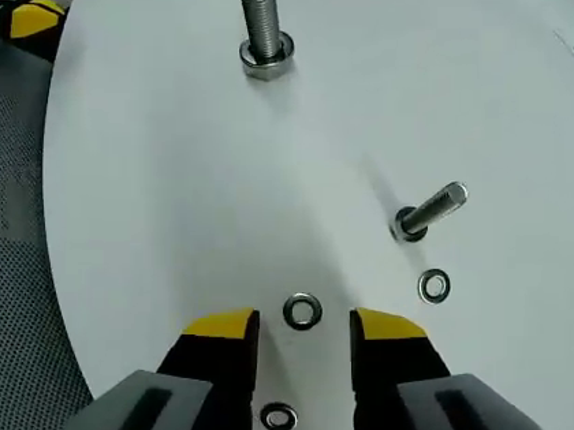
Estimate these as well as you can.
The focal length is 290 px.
1. Based on this photo, what's the distance between the surface at [421, 107] and the big threaded stud seen at [264, 29]? (in millimeters) A rough figure will do. Don't use digits.
one hundred nine millimetres
2. Looking at this photo, what's the depth of the smaller bolt seen at [428, 213]? (in millimeters) A rough figure will do. Don't use digits.
one hundred six millimetres
3. How far back from the lens is the white table seen at [494, 64]? (in millimeters) A rough figure will do. Don't use digits.
one hundred sixty-nine millimetres
4. the camera and the surface at [421, 107] less than 400 millimetres apart? Answer yes or no.
yes
